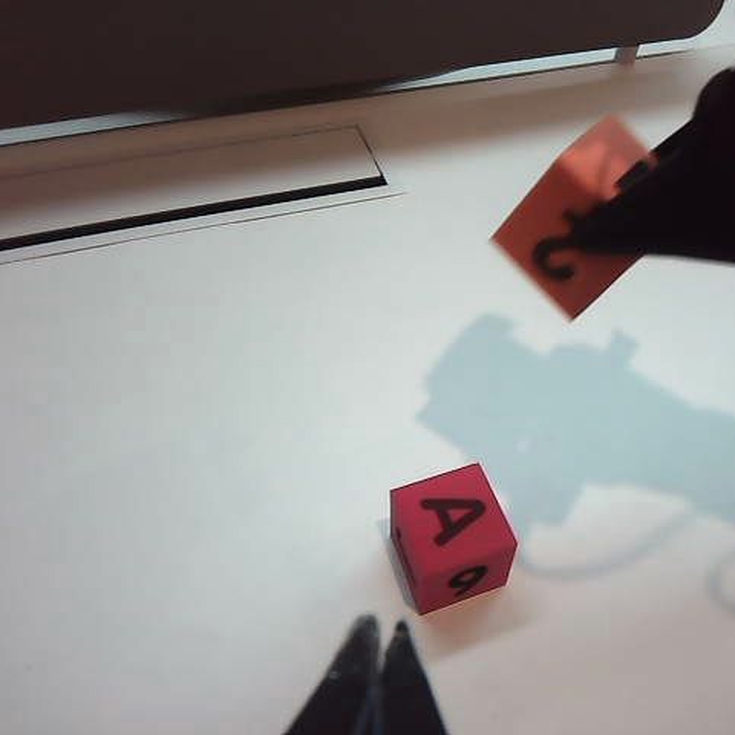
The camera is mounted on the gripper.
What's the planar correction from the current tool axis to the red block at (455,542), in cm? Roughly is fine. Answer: Right by 1 cm, down by 16 cm.
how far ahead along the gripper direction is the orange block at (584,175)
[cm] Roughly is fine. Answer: 20 cm.
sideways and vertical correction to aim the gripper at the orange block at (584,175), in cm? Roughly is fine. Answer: Right by 6 cm, up by 2 cm.
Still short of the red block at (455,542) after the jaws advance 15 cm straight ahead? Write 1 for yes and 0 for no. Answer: 1
